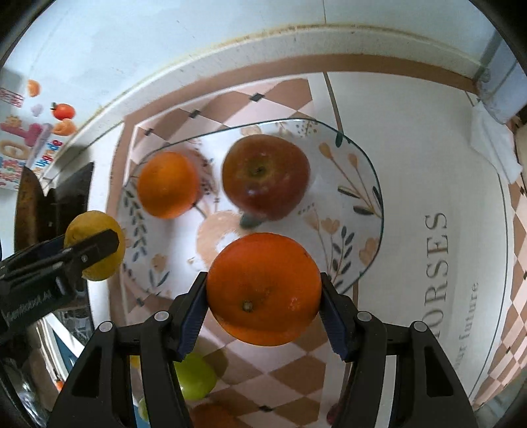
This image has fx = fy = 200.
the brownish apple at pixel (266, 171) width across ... 6 cm
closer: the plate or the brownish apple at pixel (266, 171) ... the brownish apple
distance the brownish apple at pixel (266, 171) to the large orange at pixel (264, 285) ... 7 cm
